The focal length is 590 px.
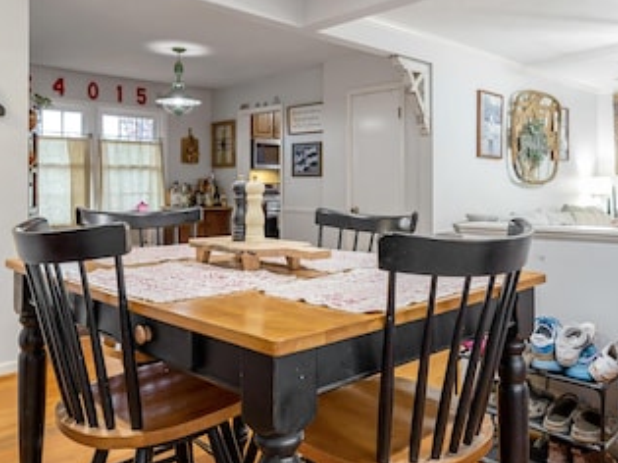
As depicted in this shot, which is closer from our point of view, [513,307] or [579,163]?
[513,307]

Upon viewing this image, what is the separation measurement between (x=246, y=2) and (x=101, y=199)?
372 cm

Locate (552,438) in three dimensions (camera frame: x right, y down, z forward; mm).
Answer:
(951, 801, 2281)

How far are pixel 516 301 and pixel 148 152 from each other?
19.3ft

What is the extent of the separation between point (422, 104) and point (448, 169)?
22.2 inches

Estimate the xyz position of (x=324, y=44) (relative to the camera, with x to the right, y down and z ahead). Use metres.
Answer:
(0.15, -1.61, 5.02)

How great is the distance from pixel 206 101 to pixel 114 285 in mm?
6009

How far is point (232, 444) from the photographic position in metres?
1.87

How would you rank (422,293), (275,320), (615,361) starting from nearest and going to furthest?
(275,320) < (422,293) < (615,361)

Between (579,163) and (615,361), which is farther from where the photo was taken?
(579,163)

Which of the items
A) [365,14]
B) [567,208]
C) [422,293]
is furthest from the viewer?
[567,208]

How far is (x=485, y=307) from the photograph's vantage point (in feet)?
3.92

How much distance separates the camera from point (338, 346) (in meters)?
1.16

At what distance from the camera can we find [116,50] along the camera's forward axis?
528 centimetres

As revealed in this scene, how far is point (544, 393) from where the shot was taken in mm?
2444

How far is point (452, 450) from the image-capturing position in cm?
126

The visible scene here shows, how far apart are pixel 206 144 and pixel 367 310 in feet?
20.8

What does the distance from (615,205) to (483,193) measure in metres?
2.85

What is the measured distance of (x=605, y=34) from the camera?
4.26m

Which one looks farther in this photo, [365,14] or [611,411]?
[365,14]

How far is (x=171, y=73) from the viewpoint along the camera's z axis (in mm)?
6312

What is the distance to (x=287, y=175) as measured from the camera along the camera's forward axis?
628 centimetres

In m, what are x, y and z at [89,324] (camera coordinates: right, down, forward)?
(-0.50, 0.21, 1.44)
